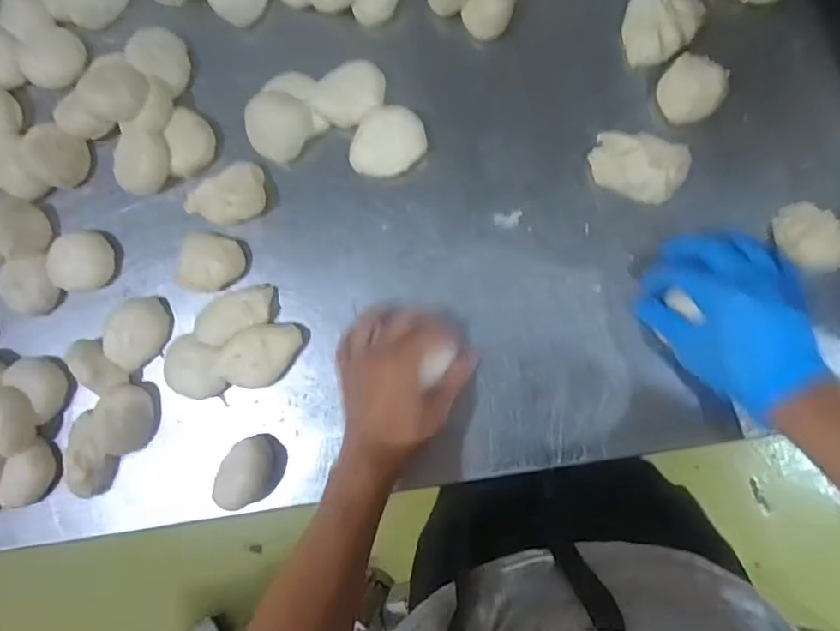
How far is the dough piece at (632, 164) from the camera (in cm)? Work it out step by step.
Edges: (588, 153), (684, 181)
Real span ≈ 8.1 cm
Apparent span = √((684 - 588)² + (181 - 153)²) = 100 px
Focal length ≈ 540 px
Depth = focal length × real span / apparent span = 540 × 8.1 / 100 = 43.7 cm
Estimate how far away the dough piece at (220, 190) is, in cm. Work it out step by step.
Edges: (185, 210), (264, 171)
Real span ≈ 8.1 cm
Apparent span = √((264 - 185)² + (210 - 171)²) = 88 px
Depth = focal length × real span / apparent span = 540 × 8.1 / 88 = 49.7 cm
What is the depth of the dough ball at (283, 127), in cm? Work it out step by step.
Edges: (279, 91), (279, 164)
Real span ≈ 6.6 cm
Apparent span = 164 - 91 = 73 px
Depth = focal length × real span / apparent span = 540 × 6.6 / 73 = 48.8 cm
